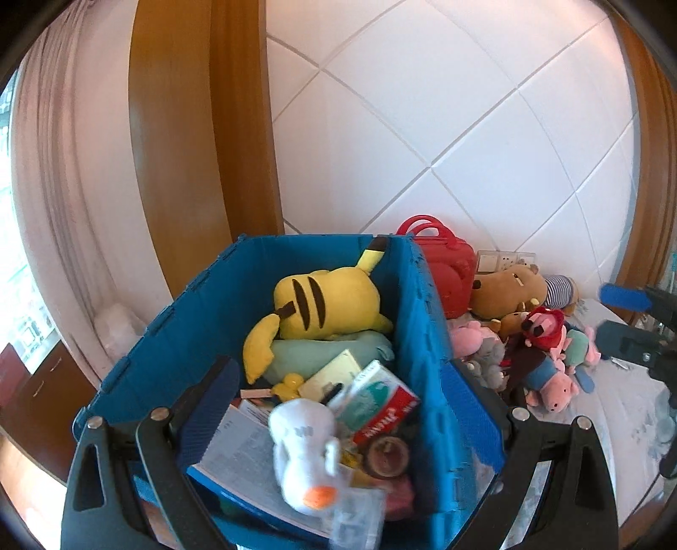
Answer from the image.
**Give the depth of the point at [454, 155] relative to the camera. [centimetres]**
Approx. 62.1 centimetres

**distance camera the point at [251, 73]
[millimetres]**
Approx. 461 millimetres

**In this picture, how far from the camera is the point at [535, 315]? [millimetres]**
Approx. 495 millimetres

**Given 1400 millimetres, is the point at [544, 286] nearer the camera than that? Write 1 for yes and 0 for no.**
1

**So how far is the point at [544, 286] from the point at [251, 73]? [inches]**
Approx. 41.6 inches

